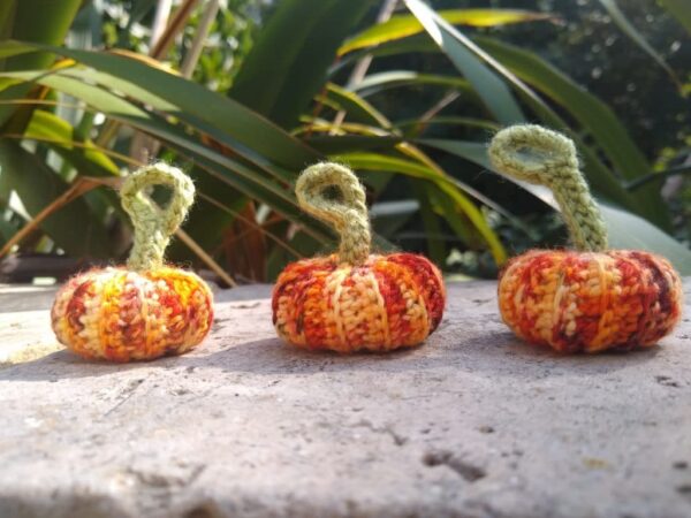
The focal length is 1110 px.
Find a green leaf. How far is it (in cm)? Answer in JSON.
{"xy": [449, 16], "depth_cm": 103.6}
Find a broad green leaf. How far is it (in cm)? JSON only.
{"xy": [549, 120], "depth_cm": 80.9}
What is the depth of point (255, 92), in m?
0.887
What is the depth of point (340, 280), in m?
0.602
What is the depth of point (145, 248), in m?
0.623
